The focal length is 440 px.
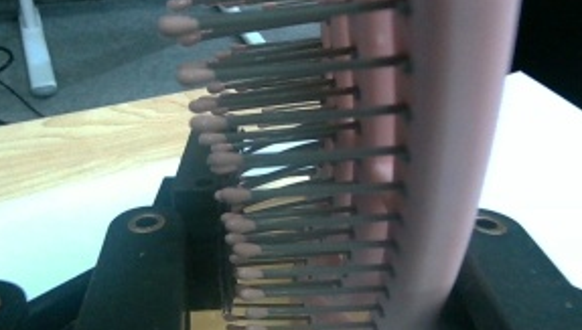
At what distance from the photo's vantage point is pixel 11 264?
0.231 metres

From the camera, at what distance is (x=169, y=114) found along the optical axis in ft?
1.216

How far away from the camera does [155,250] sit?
0.069 m

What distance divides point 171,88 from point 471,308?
1.379 meters

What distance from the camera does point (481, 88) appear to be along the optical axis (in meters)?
0.051

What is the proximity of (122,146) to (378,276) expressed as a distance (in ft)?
0.974

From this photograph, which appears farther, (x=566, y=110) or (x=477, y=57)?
(x=566, y=110)

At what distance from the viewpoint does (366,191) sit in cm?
6.3

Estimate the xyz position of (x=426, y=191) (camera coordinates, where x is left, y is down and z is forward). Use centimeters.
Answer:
(-1.8, 0.3, 6.0)

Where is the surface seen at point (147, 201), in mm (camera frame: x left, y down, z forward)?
(94, 24, 280)

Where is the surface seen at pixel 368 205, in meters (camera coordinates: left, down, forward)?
(-0.011, 0.006, 0.066)

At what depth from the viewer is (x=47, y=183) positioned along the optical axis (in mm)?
291

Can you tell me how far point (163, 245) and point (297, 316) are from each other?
0.095 feet

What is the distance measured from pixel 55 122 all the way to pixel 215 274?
1.024 ft

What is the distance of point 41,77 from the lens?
4.003 feet

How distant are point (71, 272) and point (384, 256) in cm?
21.8

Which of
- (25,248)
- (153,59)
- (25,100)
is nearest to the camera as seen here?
(25,248)

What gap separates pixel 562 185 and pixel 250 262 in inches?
14.78

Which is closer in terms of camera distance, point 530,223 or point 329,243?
point 329,243

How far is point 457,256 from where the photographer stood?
0.068m

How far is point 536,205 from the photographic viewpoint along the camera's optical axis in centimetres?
35.5

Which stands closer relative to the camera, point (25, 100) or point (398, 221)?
point (398, 221)

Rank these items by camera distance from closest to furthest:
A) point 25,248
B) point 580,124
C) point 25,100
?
point 25,248
point 580,124
point 25,100
